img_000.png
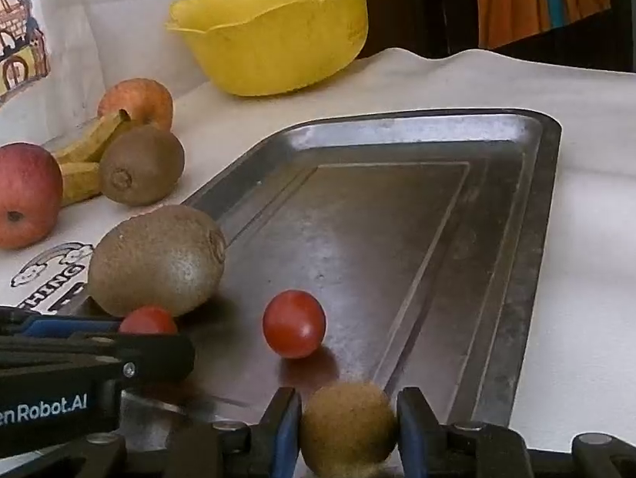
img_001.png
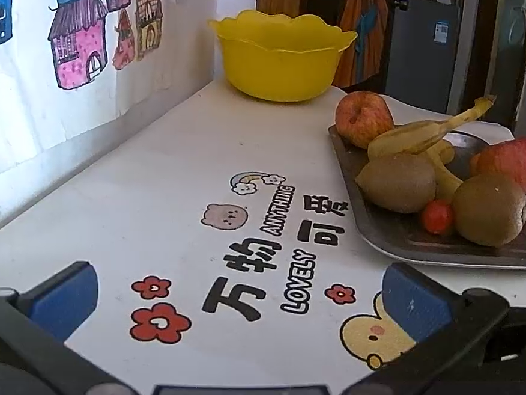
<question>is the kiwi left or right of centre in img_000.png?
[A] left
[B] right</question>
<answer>A</answer>
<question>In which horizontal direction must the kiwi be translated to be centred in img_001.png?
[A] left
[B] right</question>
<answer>A</answer>
